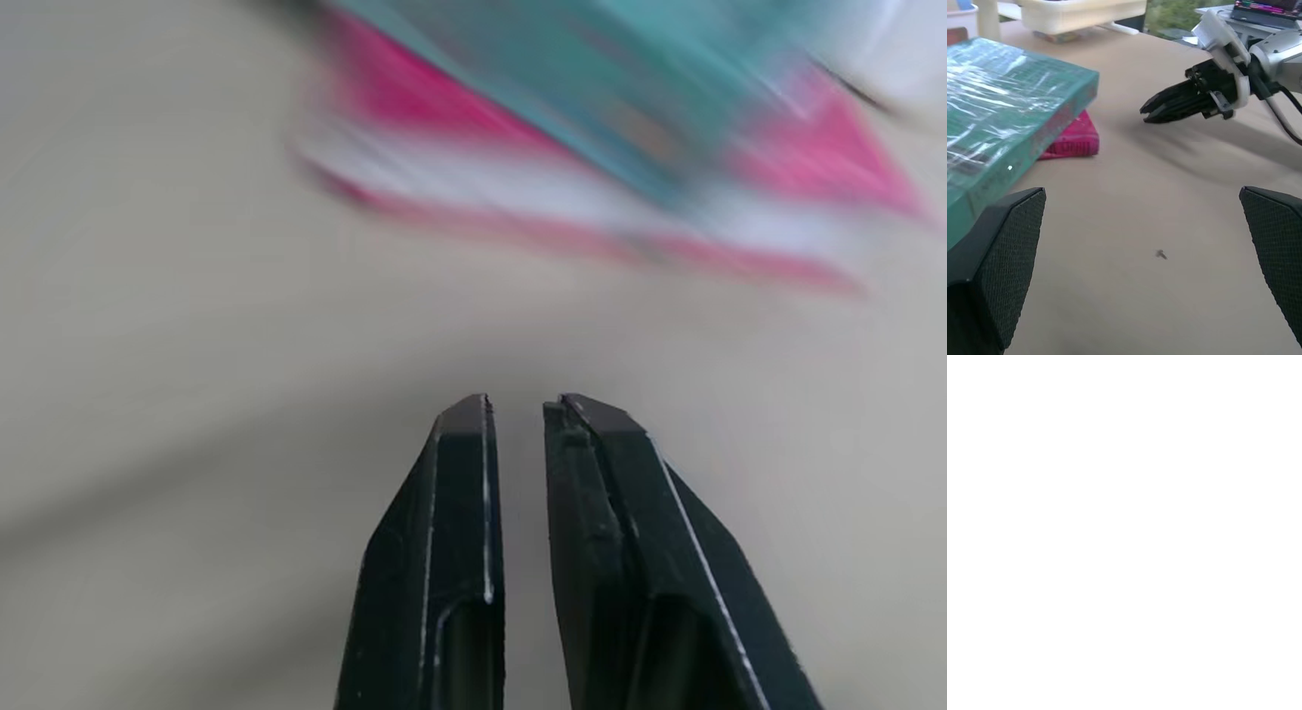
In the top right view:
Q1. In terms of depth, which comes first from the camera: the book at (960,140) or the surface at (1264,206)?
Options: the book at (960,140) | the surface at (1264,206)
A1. the surface at (1264,206)

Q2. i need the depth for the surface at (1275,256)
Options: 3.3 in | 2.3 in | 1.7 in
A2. 3.3 in

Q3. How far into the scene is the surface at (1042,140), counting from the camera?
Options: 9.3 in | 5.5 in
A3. 9.3 in

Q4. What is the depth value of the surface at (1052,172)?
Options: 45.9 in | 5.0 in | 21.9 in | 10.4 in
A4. 10.4 in

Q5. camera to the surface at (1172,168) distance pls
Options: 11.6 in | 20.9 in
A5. 11.6 in

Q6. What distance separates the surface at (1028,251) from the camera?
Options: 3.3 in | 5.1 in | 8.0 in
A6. 3.3 in

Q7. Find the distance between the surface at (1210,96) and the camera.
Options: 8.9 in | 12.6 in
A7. 12.6 in

